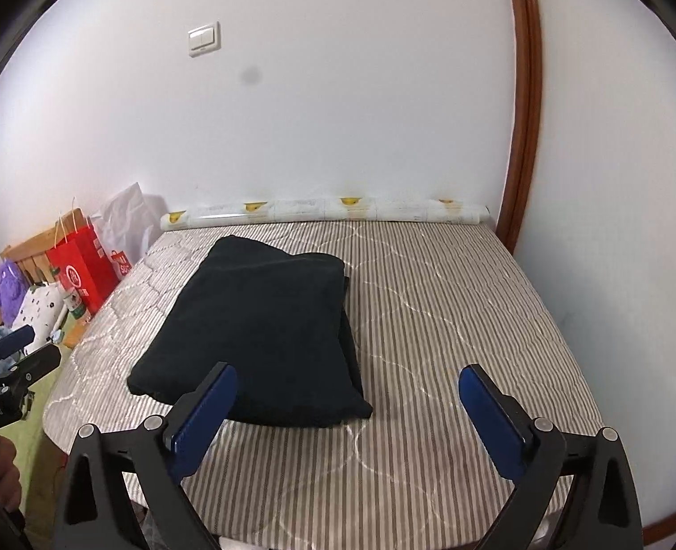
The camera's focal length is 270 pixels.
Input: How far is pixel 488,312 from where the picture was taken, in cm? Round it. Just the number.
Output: 40
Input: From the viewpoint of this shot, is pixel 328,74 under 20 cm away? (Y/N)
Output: N
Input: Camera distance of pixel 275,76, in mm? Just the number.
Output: 528
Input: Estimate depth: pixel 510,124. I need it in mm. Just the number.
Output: 564
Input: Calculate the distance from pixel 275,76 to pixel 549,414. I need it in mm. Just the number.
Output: 837
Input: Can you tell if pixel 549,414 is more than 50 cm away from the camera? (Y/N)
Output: N
